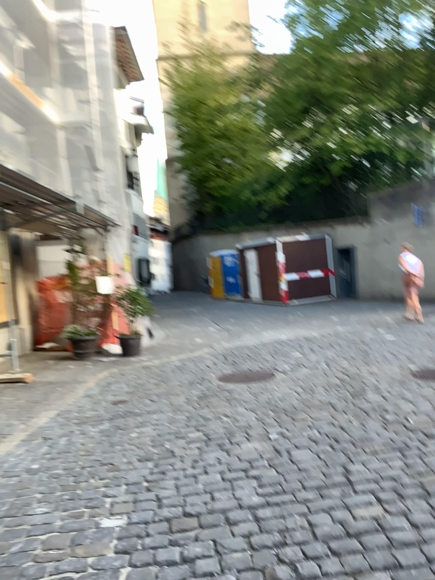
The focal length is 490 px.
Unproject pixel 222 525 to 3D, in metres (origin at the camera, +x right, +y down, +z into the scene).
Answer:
(0.03, 1.25, 2.50)

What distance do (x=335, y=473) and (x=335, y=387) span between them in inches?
75.5

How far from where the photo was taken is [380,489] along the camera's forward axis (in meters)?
2.70

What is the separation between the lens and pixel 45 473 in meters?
3.37

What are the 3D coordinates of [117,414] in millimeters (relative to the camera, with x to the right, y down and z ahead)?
(-928, 1231, 4559)

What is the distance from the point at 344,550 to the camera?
2.19 meters

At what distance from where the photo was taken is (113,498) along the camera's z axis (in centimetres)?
290

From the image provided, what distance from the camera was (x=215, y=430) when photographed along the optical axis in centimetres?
391

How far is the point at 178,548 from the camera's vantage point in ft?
7.68

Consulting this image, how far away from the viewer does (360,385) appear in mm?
4816

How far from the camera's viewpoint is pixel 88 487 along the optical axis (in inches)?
121

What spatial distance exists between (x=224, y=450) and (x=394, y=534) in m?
1.44

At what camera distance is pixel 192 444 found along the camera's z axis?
12.0 ft

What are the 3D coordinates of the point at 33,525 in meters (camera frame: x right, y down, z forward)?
(-1.00, 1.33, 2.67)
